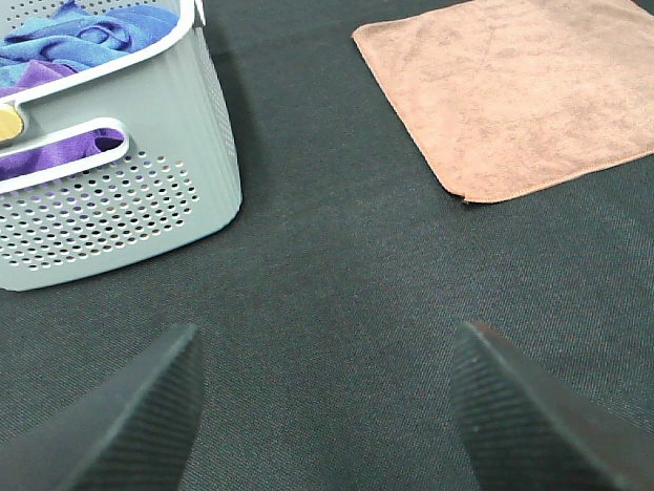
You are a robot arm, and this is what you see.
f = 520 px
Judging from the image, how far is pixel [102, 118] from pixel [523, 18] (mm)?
523
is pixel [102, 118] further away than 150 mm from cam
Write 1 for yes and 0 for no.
1
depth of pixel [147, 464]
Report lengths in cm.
9.1
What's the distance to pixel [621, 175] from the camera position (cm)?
46.1
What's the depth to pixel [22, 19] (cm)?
58.2
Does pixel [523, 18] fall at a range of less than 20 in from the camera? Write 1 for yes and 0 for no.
0
